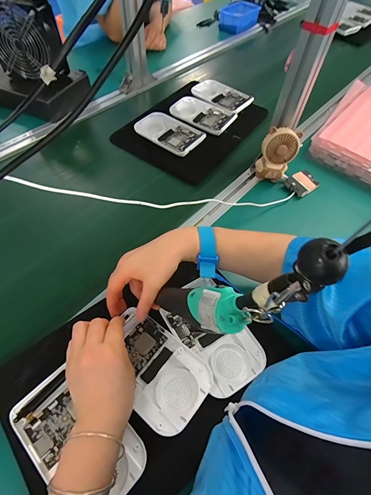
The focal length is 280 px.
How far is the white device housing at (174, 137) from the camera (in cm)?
64.6
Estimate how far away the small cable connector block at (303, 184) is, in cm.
58.2
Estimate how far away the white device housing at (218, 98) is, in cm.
74.0
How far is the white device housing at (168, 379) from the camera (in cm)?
36.1
